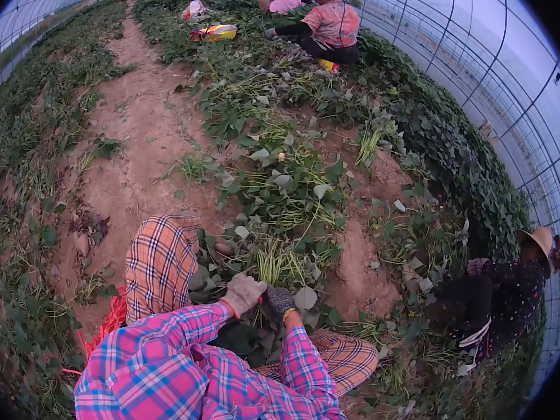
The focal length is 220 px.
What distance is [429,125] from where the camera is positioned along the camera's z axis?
1166 mm

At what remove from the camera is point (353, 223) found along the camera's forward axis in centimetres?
86.6

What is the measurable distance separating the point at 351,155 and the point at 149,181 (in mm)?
1048

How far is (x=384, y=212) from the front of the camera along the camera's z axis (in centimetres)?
82.7

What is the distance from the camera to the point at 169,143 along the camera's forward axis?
974 mm

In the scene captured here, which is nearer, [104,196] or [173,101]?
[104,196]

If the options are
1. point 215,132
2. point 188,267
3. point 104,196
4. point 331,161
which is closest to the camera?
point 188,267

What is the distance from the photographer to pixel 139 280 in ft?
1.05

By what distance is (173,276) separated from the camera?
362mm

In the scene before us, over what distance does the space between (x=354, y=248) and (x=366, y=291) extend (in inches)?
7.46

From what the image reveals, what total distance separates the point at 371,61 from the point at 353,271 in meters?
2.79

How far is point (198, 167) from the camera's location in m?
0.89

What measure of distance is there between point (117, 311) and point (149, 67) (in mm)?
1874

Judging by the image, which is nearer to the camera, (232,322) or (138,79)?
(232,322)

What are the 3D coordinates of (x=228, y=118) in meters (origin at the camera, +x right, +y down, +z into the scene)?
(-0.250, -0.454, 0.974)

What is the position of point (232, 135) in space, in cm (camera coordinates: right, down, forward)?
(-23.2, -36.6, 99.6)

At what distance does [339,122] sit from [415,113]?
687 mm

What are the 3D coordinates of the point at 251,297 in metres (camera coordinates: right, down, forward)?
(-0.069, 0.224, 0.513)

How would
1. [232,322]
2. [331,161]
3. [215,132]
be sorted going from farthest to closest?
1. [331,161]
2. [215,132]
3. [232,322]

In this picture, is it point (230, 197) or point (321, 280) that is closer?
point (321, 280)

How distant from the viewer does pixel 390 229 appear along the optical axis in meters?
0.76

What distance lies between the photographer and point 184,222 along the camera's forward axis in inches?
20.06

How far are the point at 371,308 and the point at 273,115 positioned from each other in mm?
1029
